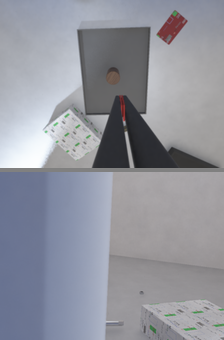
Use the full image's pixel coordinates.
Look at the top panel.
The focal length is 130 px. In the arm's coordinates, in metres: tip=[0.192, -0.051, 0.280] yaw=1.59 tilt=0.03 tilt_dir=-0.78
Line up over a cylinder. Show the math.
Cylinder: pixel (113, 76)
Going straight down, the gripper lands at: (116, 63)
Error right in the image ≈ -0.011 m
Error up in the image ≈ -0.024 m
Image right, in the arm's axes = (cos(yaw), sin(yaw)) = (cos(1.59), sin(1.59)) = (-0.019, 1.000)
Image up, in the arm's axes = (-sin(yaw), cos(yaw)) = (-1.000, -0.019)
Move = error right × image right + error up × image up = -0.011 × (-0.019, 1.000) + (-0.024) × (-1.000, -0.019) = (0.024, -0.011) m
Target = tip + move = (0.192, -0.051) + (0.024, -0.011) = (0.216, -0.062) m
Length of the move = √(0.024² + (-0.011)²) = 0.026 m
Lined up before the move (within 0.02 m)? 0.026 ≥ 0.02, so no
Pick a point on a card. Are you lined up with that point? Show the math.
Card: pixel (171, 27)
Going straight down, the gripper lands at: (116, 63)
Error right in the image ≈ 0.171 m
Error up in the image ≈ 0.110 m
Image right, in the arm's axes = (cos(yaw), sin(yaw)) = (cos(1.59), sin(1.59)) = (-0.019, 1.000)
Image up, in the arm's axes = (-sin(yaw), cos(yaw)) = (-1.000, -0.019)
Move = error right × image right + error up × image up = 0.171 × (-0.019, 1.000) + 0.110 × (-1.000, -0.019) = (-0.113, 0.169) m
Target = tip + move = (0.192, -0.051) + (-0.113, 0.169) = (0.079, 0.118) m
Length of the move = √((-0.113)² + 0.169²) = 0.203 m
Lined up (within 0.02 m)? 0.203 ≥ 0.02, so no
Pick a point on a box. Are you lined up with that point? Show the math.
Box: pixel (74, 132)
Going straight down, the gripper lands at: (116, 63)
Error right in the image ≈ -0.155 m
Error up in the image ≈ -0.235 m
Image right, in the arm's axes = (cos(yaw), sin(yaw)) = (cos(1.59), sin(1.59)) = (-0.019, 1.000)
Image up, in the arm's axes = (-sin(yaw), cos(yaw)) = (-1.000, -0.019)
Move = error right × image right + error up × image up = -0.155 × (-0.019, 1.000) + (-0.235) × (-1.000, -0.019) = (0.238, -0.151) m
Target = tip + move = (0.192, -0.051) + (0.238, -0.151) = (0.430, -0.202) m
Length of the move = √(0.238² + (-0.151)²) = 0.282 m
Lined up (within 0.02 m)? 0.282 ≥ 0.02, so no
